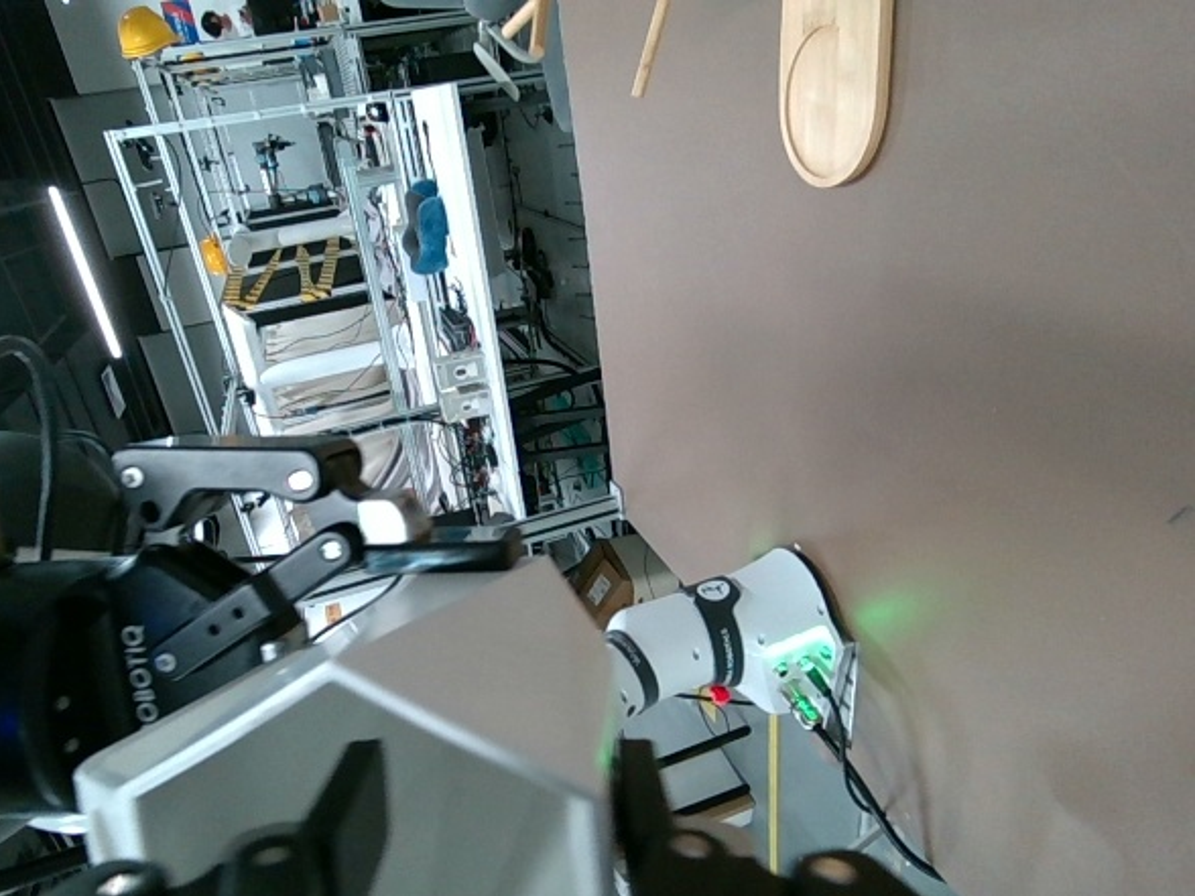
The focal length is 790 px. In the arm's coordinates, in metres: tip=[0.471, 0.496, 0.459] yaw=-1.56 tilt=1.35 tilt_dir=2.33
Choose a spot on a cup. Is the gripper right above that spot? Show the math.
Cup: pixel (403, 750)
Spot straight below the gripper: (498, 777)
Offset right in the image ≈ -0.008 m
Offset up in the image ≈ 0.008 m
Image right, in the arm's axes = (cos(yaw), sin(yaw)) = (cos(-1.56), sin(-1.56)) = (0.011, -1.000)
Image up, in the arm's axes = (-sin(yaw), cos(yaw)) = (1.000, 0.011)
Move = offset right * image right + offset up * image up = -0.008 * (0.011, -1.000) + 0.008 * (1.000, 0.011) = (0.008, 0.008) m
Target = tip + move = (0.471, 0.496) + (0.008, 0.008) = (0.479, 0.504) m
Length of the move = sqrt(0.008^2 + 0.008^2) = 0.011 m
Lined up (within 0.02 m)? 0.011 < 0.02, so yes
